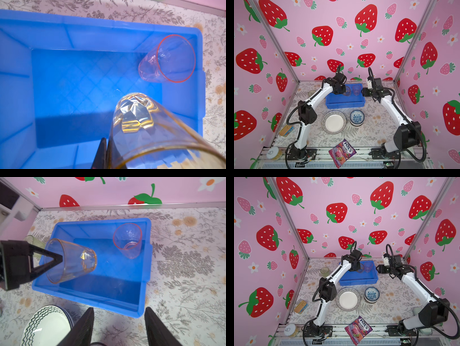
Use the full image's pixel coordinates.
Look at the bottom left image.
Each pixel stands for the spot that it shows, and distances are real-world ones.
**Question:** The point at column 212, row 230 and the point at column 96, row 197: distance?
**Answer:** About 485 mm.

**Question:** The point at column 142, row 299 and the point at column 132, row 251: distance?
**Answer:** About 122 mm.

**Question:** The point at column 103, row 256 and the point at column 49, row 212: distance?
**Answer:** About 502 mm.

